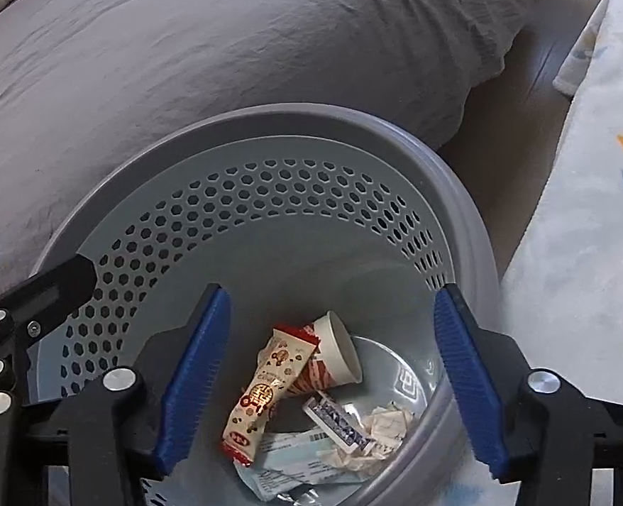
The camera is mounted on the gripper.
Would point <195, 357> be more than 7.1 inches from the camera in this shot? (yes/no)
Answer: No.
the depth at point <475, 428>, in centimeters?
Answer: Roughly 8.1 centimeters.
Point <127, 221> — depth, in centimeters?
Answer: Roughly 29.0 centimeters.
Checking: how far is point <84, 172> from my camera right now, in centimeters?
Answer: Roughly 29.6 centimeters.
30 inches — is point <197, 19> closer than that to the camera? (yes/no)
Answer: Yes.
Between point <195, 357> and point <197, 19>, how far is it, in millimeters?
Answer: Roughly 386 millimeters.
